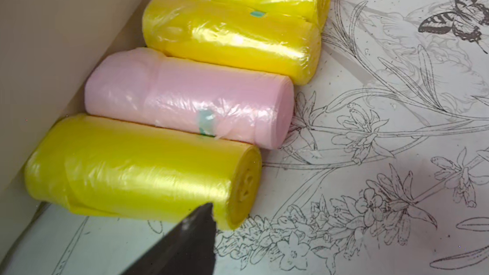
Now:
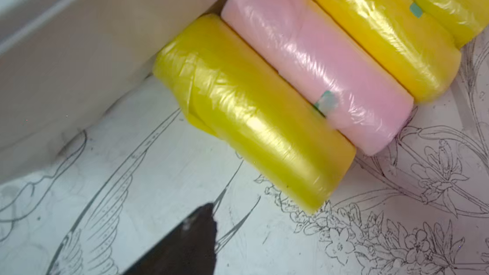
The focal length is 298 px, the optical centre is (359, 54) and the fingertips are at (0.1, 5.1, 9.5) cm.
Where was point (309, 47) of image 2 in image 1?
[169, 86]
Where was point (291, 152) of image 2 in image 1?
[183, 179]
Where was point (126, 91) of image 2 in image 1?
[15, 238]
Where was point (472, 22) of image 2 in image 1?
out of view
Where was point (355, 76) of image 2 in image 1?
[221, 85]
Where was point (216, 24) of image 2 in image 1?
[83, 120]
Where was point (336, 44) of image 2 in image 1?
[195, 72]
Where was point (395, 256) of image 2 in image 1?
[353, 228]
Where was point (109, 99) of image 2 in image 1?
out of view
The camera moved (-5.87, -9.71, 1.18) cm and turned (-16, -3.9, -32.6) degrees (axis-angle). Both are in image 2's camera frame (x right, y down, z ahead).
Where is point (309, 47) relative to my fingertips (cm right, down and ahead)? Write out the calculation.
In image 1: (169, 86)
Lens distortion: small
Without the rotation = (169, 86) rotated by (16, 3.9, 32.6) degrees = (222, -98)
Shift in y = -98 - 47 = -145 px
Pixels from centre = -98 - 54 = -152 px
Depth = (focal length * move down - pixels from centre * move ahead) / shift = (298 * (-9.71) - (-152) * 1.18) / (-145) = (-2893.58 - (-179.36)) / (-145) = -2714.22 / (-145) = 18.7 cm
Right of the camera = (x - centre x) * depth / focal length = (309 - 359) * 18.7 / 298 = -3.1 cm
Down from the camera = (y - centre y) * depth / focal length = (47 - 54) * 18.7 / 298 = -0.4 cm
From the fingertips = (right, down, depth) - fingertips = (-3.1, -0.4, 18.7) - (0.1, 5.1, 9.5) = (-3.2, -5.5, 9.2) cm
Between the fingers? no
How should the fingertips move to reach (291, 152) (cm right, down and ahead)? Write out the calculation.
In image 1: (183, 179)
Lens distortion: small
Without the rotation = (183, 179) rotated by (16, 3.9, 32.6) degrees = (199, -8)
Shift in y = -8 - 152 = -160 px
Pixels from centre = -8 - 54 = -62 px
Depth = (focal length * move down - pixels from centre * move ahead) / shift = (298 * (-9.71) - (-62) * 1.18) / (-160) = (-2893.58 - (-73.16)) / (-160) = -2820.42 / (-160) = 17.6 cm
Right of the camera ≈ -4.0 cm
Down from the camera ≈ 5.4 cm
From the fingertips = (right, down, depth) - fingertips = (-4.0, 5.4, 17.6) - (0.1, 5.1, 9.5) = (-4.1, 0.3, 8.1) cm
Between the fingers? no
